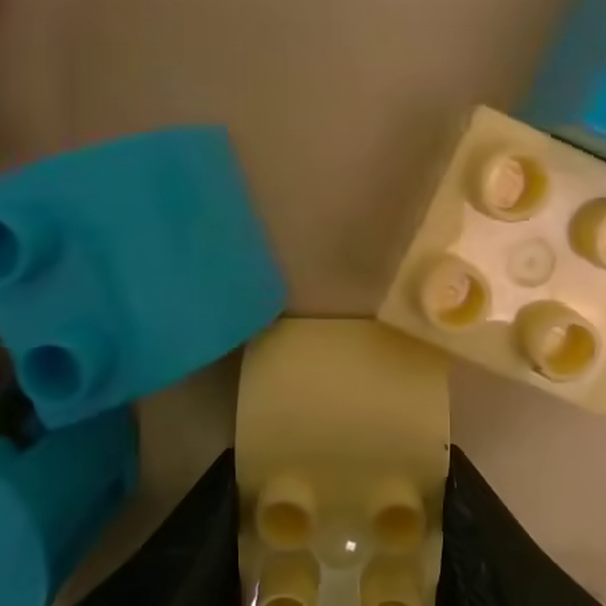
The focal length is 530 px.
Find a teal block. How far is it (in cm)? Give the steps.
Pixel: (115, 259)
Endpoints: (72, 153), (167, 383)
Apparent size = √((167 - 72)² + (383 - 153)²) = 249 px
True size ≈ 3.1 cm
Depth = focal length · true size / apparent size = 530 · 3.1 / 249 = 6.6 cm
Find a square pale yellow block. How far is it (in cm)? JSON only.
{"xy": [554, 270], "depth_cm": 7.1}
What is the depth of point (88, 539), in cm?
8.4
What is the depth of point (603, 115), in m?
0.062
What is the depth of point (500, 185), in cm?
7.1
